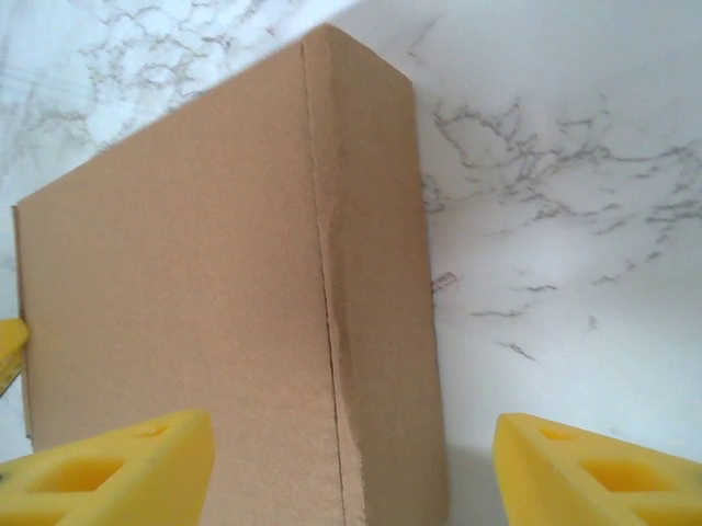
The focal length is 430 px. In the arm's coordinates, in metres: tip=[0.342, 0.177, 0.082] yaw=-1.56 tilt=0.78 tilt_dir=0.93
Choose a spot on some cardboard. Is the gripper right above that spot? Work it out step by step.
Cardboard: pixel (230, 265)
Spot straight below the gripper: (480, 374)
Gap right in the image ≈ -0.063 m
Gap up in the image ≈ 0.037 m
Image right, in the arm's axes = (cos(yaw), sin(yaw)) = (cos(-1.56), sin(-1.56)) = (0.011, -1.000)
Image up, in the arm's axes = (-sin(yaw), cos(yaw)) = (1.000, 0.011)
Move = gap right × image right + gap up × image up = -0.063 × (0.011, -1.000) + 0.037 × (1.000, 0.011) = (0.036, 0.063) m
New position = tip + move = (0.342, 0.177) + (0.036, 0.063) = (0.378, 0.240) m
Distance to move = √(0.036² + 0.063²) = 0.073 m
Lined up (within 0.02 m)? 0.073 ≥ 0.02, so no
